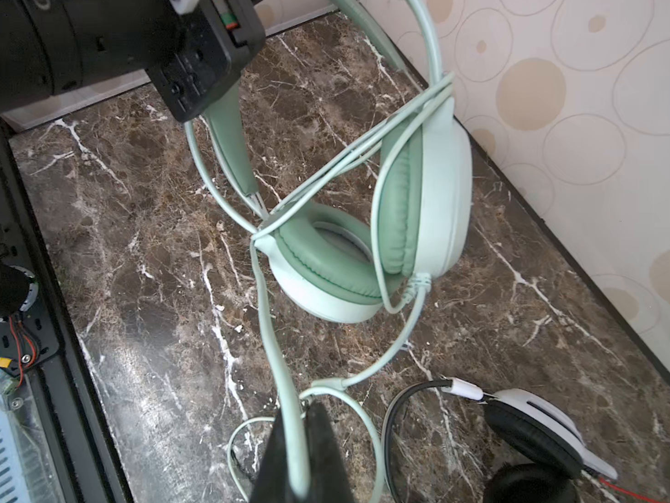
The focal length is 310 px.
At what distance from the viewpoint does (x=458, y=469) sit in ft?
1.401

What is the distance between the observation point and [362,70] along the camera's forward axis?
61.2 cm

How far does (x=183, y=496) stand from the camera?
0.356m

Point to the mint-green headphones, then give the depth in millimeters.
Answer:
[424,197], 190 millimeters

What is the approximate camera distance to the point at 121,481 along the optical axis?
347 mm

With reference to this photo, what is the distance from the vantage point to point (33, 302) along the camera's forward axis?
1.210 feet

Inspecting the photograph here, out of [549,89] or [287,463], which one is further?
[549,89]

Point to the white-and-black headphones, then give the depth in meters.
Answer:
(529,430), 0.372 meters

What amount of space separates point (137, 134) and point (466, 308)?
59.5 centimetres

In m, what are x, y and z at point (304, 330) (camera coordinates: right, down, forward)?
(-0.046, 0.105, 0.441)

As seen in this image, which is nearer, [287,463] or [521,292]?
[287,463]

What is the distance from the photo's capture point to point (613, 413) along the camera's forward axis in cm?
49.1

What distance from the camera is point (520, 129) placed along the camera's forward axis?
0.561m

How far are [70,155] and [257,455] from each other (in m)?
0.512

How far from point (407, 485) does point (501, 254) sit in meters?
0.351

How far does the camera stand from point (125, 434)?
14.23 inches

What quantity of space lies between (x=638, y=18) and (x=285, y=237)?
49.0 centimetres

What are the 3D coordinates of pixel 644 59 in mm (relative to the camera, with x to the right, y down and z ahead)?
(366, -216, 408)

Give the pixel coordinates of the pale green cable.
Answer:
[267, 316]

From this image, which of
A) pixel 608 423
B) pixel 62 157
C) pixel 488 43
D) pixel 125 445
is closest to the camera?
pixel 125 445
